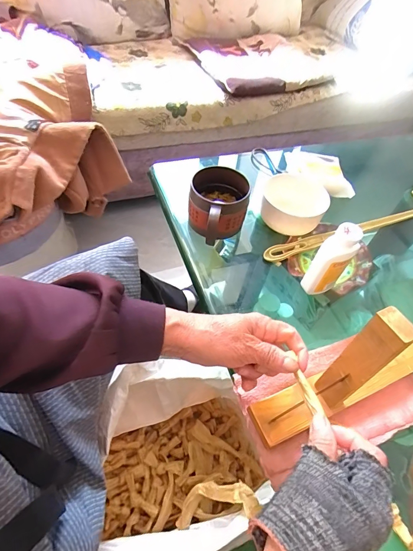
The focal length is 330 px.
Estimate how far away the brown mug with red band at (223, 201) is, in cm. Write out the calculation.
Endpoints: (213, 166), (213, 245)
True size ≈ 12.6 cm
Size in pixels = 245 − 166 = 79 px
Distance from the camera = focal length × true size ÷ size in pixels = 330 × 12.6 ÷ 79 = 52.6 cm
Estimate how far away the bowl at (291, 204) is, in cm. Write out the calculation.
Endpoints: (261, 204), (330, 204)
True size ≈ 12.1 cm
Size in pixels = 330 − 261 = 69 px
Distance from the camera = focal length × true size ÷ size in pixels = 330 × 12.1 ÷ 69 = 57.9 cm
